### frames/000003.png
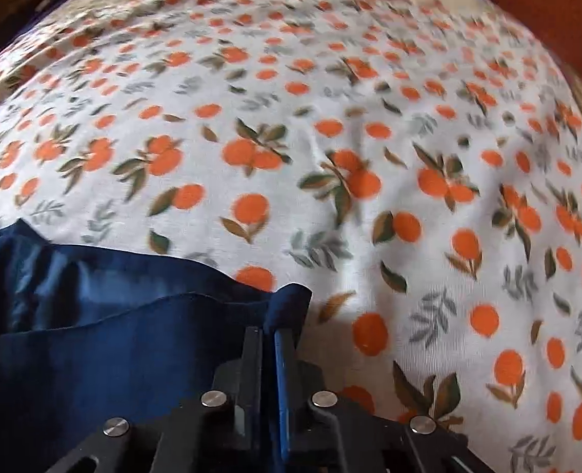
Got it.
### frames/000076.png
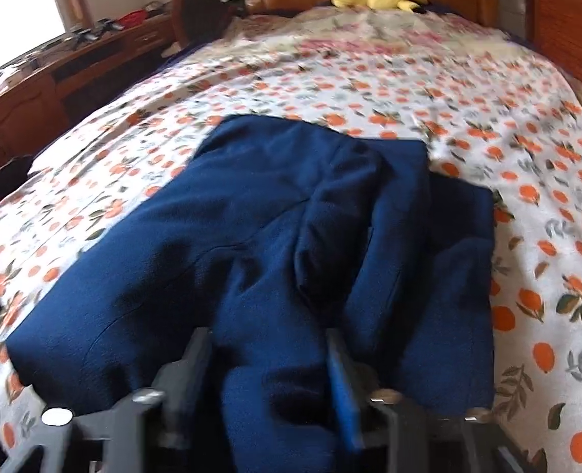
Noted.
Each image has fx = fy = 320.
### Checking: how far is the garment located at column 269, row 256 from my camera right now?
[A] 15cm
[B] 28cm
[A] 15cm

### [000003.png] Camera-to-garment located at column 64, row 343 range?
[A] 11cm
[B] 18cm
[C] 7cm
[A] 11cm

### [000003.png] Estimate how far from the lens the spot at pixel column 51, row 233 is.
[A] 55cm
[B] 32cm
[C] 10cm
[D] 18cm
[D] 18cm

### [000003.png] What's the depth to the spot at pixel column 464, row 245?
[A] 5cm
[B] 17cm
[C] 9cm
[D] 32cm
[B] 17cm

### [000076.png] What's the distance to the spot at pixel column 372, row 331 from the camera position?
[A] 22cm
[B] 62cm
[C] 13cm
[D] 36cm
[C] 13cm

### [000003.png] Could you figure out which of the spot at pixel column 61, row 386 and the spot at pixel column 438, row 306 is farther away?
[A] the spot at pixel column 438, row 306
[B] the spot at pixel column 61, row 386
[A] the spot at pixel column 438, row 306

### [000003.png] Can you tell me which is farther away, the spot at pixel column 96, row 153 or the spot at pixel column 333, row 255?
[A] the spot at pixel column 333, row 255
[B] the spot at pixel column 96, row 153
[B] the spot at pixel column 96, row 153

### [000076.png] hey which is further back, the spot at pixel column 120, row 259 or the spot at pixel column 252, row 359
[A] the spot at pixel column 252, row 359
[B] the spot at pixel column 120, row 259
[B] the spot at pixel column 120, row 259

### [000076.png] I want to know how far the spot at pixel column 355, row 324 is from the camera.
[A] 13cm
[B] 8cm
[A] 13cm

